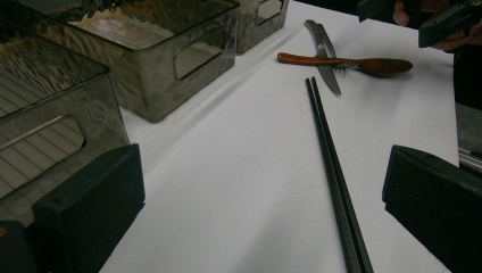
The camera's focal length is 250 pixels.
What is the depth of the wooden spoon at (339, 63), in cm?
33.3
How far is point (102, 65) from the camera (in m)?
0.172
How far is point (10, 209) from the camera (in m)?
0.148
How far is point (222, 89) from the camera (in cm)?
29.1
